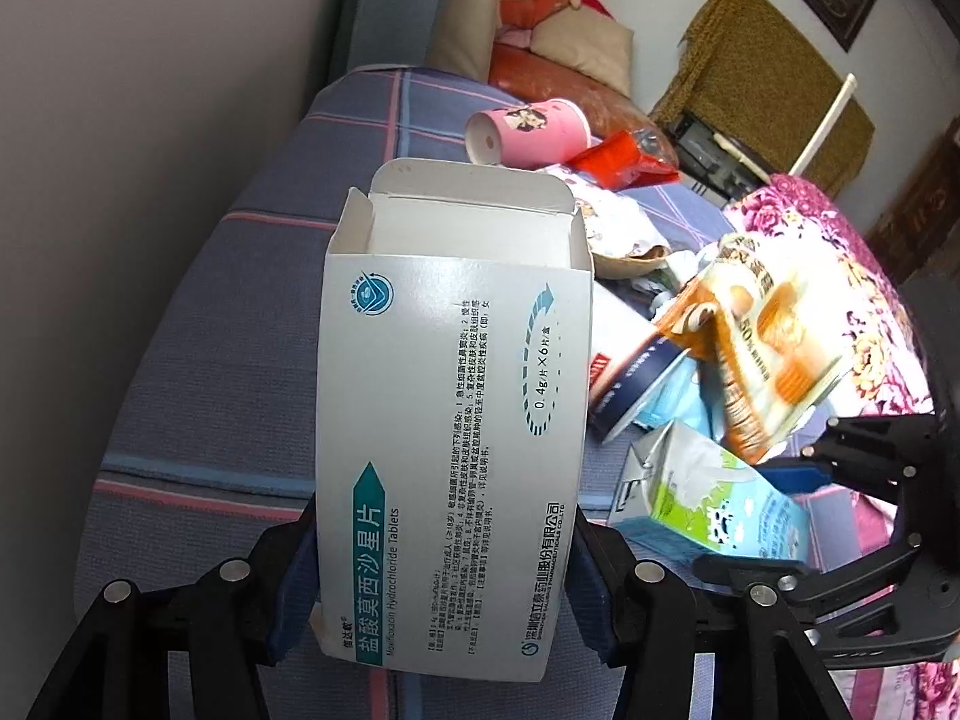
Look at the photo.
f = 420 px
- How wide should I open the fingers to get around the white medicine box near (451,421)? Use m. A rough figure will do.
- 0.06 meters
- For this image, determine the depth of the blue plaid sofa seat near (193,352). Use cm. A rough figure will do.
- 16 centimeters
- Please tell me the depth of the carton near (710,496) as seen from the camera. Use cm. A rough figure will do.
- 15 centimeters
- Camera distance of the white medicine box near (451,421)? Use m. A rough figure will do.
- 0.09 meters
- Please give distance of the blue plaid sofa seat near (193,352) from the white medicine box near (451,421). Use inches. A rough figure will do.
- 5 inches
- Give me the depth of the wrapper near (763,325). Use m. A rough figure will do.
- 0.17 meters
